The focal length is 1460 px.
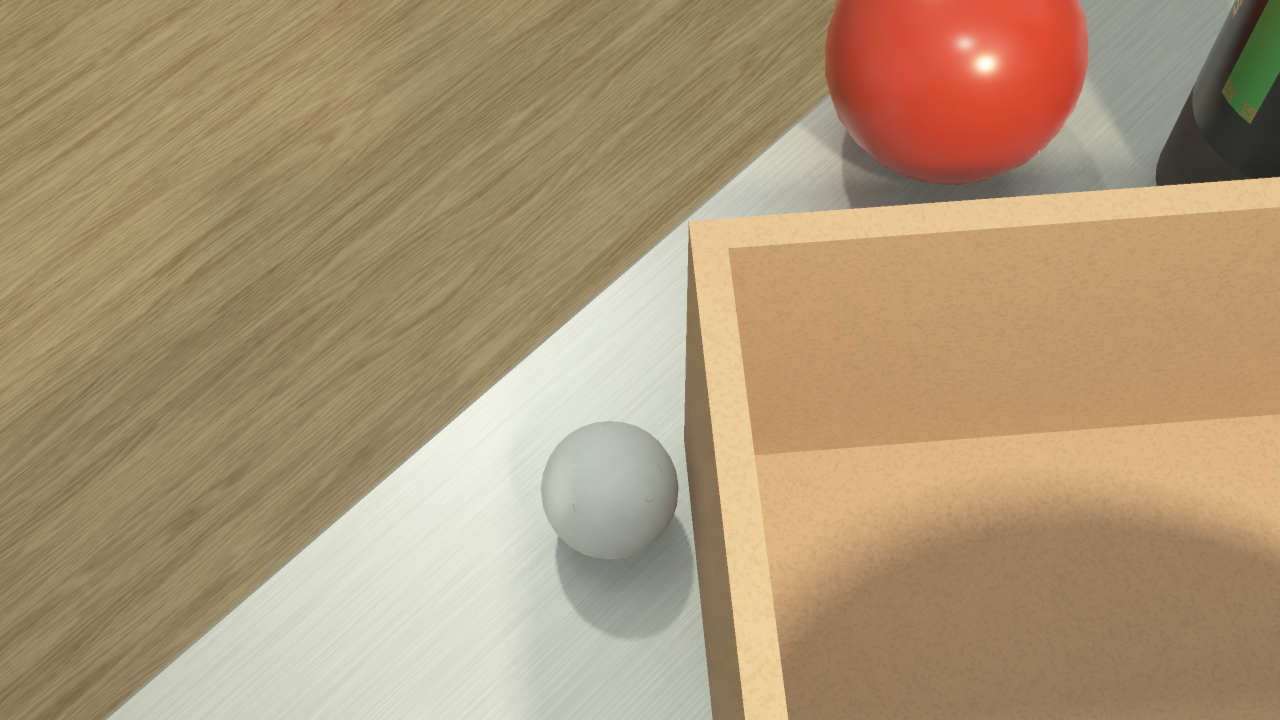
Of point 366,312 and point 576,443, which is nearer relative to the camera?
point 576,443

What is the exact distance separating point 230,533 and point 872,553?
1095 millimetres

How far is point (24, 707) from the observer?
52.59 inches

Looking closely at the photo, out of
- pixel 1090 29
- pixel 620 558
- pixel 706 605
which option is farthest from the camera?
pixel 1090 29

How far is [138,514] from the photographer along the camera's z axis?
1.43 meters

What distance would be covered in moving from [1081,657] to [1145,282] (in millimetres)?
112

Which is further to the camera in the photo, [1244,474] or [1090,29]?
[1090,29]

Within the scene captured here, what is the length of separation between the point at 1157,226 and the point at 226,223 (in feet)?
4.50

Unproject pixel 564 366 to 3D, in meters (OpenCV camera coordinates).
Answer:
(-0.024, 0.002, 0.465)

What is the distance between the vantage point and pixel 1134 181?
49.6 cm

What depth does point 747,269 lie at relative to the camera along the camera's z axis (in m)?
0.35

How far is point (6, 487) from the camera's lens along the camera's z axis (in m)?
1.44

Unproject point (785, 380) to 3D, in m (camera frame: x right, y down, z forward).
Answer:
(0.040, 0.006, 0.404)

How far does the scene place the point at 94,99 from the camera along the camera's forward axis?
167.6cm

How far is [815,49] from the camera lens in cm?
169.4

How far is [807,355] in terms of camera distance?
1.288 feet

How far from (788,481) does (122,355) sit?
1219 millimetres
